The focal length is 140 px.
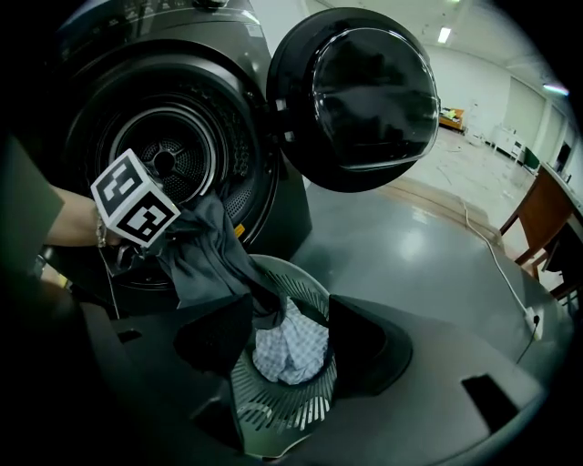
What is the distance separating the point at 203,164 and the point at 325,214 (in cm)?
65.4

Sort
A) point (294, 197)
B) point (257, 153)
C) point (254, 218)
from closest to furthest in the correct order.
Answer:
point (257, 153), point (254, 218), point (294, 197)

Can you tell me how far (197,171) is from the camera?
1.829 ft

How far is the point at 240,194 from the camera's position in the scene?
1.105ft

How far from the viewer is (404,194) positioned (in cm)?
74.9

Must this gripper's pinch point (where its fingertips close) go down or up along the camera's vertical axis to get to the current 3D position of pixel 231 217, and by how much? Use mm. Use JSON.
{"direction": "up", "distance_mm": 86}

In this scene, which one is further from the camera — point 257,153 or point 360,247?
point 360,247

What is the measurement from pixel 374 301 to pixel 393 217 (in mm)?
410

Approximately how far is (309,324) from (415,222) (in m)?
0.634

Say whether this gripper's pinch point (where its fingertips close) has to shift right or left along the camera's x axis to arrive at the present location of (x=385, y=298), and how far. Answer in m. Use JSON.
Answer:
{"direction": "right", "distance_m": 0.320}

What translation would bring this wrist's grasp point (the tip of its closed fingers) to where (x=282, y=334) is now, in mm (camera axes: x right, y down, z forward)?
(-14, 225, 206)

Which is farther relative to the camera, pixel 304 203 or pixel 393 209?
pixel 393 209

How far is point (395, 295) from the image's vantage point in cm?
36.7

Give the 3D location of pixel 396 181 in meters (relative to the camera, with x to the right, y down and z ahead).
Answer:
(0.822, -0.380, 0.878)

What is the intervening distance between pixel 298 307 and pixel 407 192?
99.8 cm

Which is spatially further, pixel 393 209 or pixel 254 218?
pixel 393 209

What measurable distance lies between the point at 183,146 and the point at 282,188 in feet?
1.776

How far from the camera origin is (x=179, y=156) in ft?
1.557

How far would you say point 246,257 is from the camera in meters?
0.264

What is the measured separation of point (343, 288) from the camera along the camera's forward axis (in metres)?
0.437

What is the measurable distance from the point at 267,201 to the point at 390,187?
937mm

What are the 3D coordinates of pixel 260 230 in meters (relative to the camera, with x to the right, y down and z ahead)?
(-0.085, 0.001, 0.370)

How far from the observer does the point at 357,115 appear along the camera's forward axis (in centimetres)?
20.7

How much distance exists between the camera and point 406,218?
1.758 feet

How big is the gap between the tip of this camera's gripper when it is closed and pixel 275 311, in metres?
0.238

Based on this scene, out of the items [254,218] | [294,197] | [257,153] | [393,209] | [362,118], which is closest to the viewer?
[362,118]

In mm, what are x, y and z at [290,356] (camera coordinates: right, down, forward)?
(-2, 331, 284)
